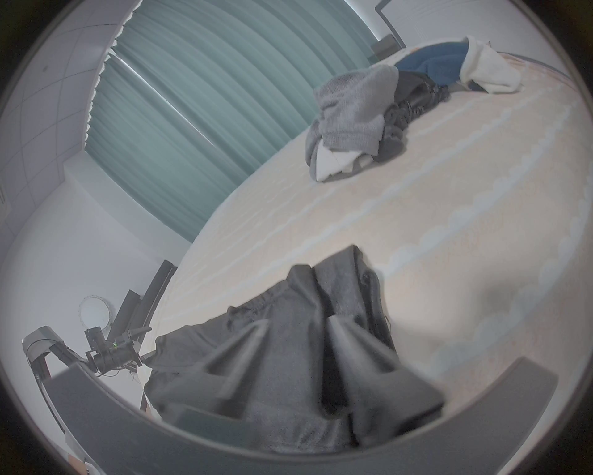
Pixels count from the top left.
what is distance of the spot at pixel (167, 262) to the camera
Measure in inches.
76.3 in

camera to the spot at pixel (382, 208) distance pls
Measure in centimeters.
15.6 cm

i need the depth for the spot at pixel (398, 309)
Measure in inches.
3.7 in

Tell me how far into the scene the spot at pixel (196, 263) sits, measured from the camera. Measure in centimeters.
61.2 cm

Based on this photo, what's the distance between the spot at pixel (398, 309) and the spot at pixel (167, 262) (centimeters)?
271.7 cm

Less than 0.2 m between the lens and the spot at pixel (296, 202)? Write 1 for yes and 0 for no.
0

